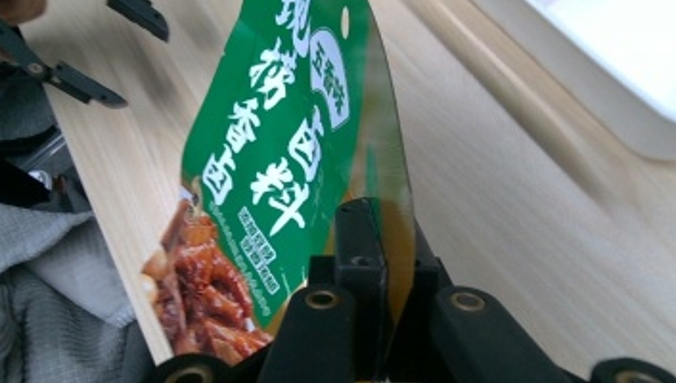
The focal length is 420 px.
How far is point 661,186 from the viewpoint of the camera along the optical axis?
0.20m

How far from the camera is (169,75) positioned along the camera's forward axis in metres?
0.31

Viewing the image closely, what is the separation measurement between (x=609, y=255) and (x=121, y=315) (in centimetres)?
33.9

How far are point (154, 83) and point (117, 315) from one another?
18.8 cm

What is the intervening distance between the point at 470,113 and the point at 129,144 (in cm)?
23.7

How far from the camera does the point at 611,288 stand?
190mm

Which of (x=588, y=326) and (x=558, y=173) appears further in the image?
(x=558, y=173)

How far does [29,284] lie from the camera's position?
1.087 feet

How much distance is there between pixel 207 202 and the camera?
237 millimetres

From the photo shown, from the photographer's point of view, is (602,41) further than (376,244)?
Yes

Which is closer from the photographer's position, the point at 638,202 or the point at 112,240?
the point at 638,202

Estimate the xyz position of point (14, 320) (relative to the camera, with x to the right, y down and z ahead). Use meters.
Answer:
(-0.249, 0.100, 0.310)

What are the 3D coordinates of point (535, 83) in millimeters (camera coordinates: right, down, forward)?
(107, -58, 228)

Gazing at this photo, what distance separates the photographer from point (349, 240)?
86 mm

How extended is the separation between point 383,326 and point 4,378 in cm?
34.9

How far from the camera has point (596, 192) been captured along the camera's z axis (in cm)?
20.4

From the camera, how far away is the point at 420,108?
24.2cm
